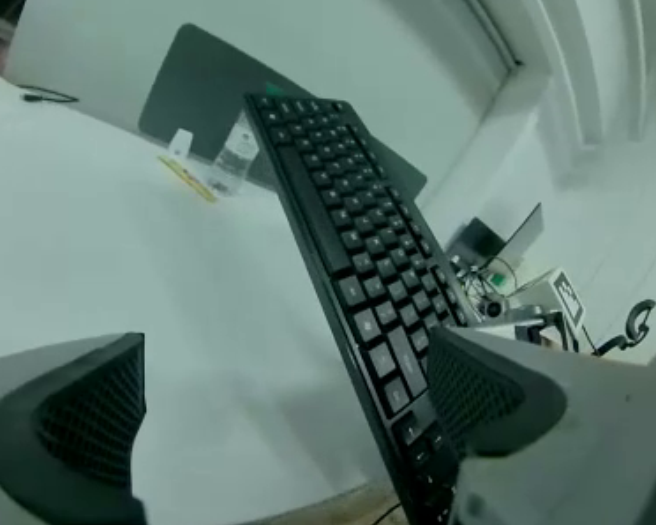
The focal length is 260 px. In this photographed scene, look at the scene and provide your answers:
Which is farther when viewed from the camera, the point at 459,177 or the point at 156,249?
the point at 459,177

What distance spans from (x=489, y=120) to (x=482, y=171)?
0.702 feet

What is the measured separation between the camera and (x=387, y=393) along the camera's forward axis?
163 millimetres

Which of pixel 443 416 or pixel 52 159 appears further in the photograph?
pixel 52 159

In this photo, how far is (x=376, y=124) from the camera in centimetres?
69.6

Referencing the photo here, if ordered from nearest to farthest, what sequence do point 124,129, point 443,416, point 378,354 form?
point 443,416, point 378,354, point 124,129

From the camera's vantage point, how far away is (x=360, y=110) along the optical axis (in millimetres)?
652

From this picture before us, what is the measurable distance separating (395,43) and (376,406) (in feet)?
2.665

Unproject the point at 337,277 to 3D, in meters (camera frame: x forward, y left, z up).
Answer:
(0.182, -0.007, -0.010)

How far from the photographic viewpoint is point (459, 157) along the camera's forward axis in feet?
2.962

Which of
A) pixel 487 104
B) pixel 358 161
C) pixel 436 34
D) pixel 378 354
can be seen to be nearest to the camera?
pixel 378 354

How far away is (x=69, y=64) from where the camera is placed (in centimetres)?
30.9

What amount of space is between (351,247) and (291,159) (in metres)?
0.085

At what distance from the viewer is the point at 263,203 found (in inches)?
22.00

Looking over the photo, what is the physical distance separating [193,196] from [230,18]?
41.7 cm

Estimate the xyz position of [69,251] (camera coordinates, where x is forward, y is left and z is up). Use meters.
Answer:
(0.200, 0.258, -0.003)

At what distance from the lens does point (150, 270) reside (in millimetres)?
257

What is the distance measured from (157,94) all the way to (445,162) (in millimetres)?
926

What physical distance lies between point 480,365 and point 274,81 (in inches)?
25.22

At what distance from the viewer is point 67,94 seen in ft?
1.132

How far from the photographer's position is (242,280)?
0.336 meters

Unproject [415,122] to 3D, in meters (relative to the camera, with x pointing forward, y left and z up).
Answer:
(0.743, -0.286, 0.425)

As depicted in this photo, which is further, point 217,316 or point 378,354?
point 217,316
